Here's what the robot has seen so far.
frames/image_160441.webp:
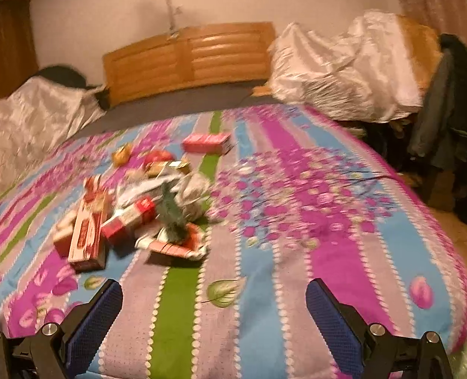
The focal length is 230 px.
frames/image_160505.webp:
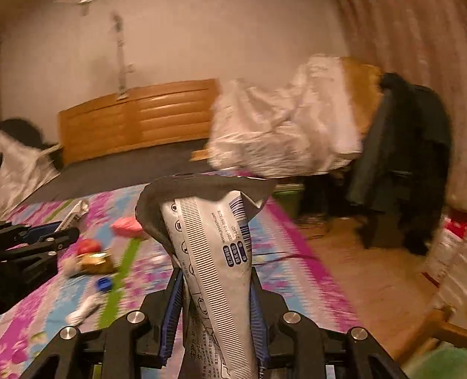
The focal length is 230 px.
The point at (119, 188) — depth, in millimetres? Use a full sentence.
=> The camera's distance to the point at (119, 188) comes out to 1041 millimetres.
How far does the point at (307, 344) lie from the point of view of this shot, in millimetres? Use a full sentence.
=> From the viewpoint of this photo, the point at (307, 344) is 58 millimetres away.
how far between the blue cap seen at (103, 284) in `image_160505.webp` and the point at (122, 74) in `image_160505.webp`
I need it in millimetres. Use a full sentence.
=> As the crow flies, the blue cap seen at (103, 284) in `image_160505.webp` to the point at (122, 74) in `image_160505.webp` is 1894 millimetres.
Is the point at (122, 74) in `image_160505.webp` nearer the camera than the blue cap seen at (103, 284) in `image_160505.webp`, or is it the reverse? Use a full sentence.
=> Of the point at (122, 74) in `image_160505.webp` and the blue cap seen at (103, 284) in `image_160505.webp`, the camera is closer to the blue cap seen at (103, 284) in `image_160505.webp`.
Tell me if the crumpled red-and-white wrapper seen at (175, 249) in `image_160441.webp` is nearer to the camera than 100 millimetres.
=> No
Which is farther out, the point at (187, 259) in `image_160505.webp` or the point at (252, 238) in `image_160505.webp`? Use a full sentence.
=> Comparing the point at (252, 238) in `image_160505.webp` and the point at (187, 259) in `image_160505.webp`, the more distant object is the point at (252, 238) in `image_160505.webp`.
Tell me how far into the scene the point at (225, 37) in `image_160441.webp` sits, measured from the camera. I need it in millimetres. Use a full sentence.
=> The point at (225, 37) in `image_160441.webp` lies at roughly 1597 millimetres from the camera.
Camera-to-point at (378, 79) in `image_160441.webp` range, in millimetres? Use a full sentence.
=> In camera coordinates, the point at (378, 79) in `image_160441.webp` has a depth of 1087 millimetres.
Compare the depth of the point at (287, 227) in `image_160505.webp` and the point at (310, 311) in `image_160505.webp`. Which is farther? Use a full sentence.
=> Of the point at (287, 227) in `image_160505.webp` and the point at (310, 311) in `image_160505.webp`, the one sitting further away is the point at (287, 227) in `image_160505.webp`.
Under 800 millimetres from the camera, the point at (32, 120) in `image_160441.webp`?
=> No
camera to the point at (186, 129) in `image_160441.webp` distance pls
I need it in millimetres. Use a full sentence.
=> In camera coordinates, the point at (186, 129) in `image_160441.webp` has a depth of 837 millimetres.
